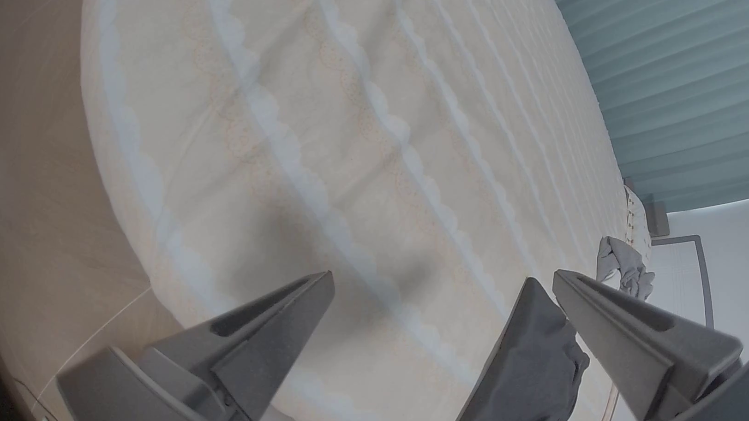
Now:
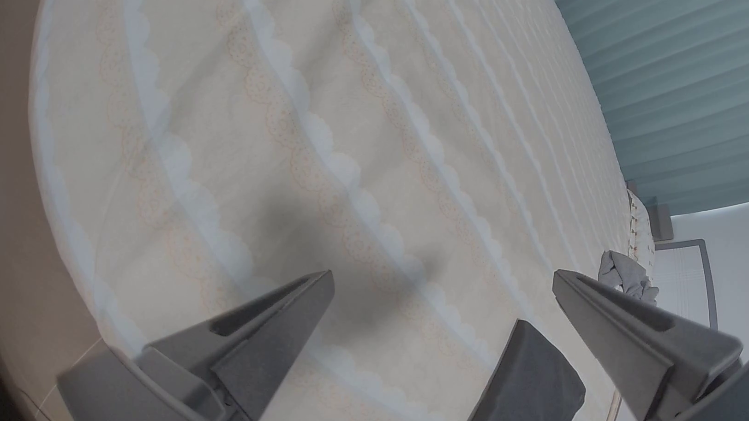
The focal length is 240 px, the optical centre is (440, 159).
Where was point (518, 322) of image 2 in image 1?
[528, 280]
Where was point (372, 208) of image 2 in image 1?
[417, 161]
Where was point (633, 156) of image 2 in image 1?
[630, 154]
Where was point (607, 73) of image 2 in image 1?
[606, 72]
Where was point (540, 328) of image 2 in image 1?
[547, 293]
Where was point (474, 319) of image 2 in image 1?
[494, 271]
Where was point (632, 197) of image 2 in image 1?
[629, 193]
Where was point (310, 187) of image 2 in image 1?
[372, 139]
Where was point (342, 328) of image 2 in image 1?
[393, 260]
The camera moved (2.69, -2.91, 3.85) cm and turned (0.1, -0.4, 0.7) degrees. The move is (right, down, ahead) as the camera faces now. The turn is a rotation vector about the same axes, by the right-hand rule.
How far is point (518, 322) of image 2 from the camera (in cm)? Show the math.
Match in image 1: (528, 280)
Lens distortion: too large to triangulate
Depth by eye ≈ 22.7 cm
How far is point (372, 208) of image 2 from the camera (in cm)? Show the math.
Match in image 1: (417, 161)
Lens distortion: small
With the camera's turn undone = (417, 161) rotated by (-0.1, 0.4, -0.7) degrees = (419, 162)
Parallax in x = 419 - 372 = 47 px
Pixels from centre = 419 - 440 = -21 px
Depth = (focal length × move right - pixels from centre × move ahead) / parallax = (240 × 2.69 - (-21) × 3.85) / 47 = (645.6 - (-80.85)) / 47 = 726.45 / 47 = 15.5 cm
